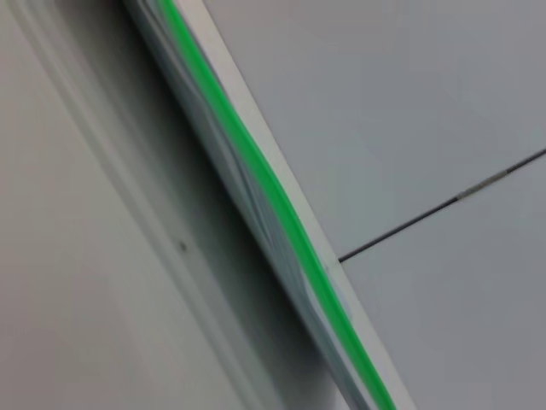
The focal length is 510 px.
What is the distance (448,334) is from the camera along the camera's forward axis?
453 mm

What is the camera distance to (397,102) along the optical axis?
1.448 ft

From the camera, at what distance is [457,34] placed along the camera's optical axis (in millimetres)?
434

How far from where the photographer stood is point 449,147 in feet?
1.47

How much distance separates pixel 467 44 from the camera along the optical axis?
434mm

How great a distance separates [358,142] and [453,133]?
0.268ft

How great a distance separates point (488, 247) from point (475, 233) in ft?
0.05

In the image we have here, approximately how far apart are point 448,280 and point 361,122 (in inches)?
6.12

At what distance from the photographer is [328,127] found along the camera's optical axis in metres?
0.45

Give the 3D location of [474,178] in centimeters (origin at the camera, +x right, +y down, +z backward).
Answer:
(16.6, -2.3, -44.2)

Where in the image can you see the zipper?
(274, 191)

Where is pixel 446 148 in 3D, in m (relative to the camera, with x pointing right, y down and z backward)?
(0.145, -0.050, -0.448)

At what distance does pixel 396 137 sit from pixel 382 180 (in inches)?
1.52

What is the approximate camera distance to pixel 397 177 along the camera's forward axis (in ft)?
1.46

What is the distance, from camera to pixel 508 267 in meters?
0.44
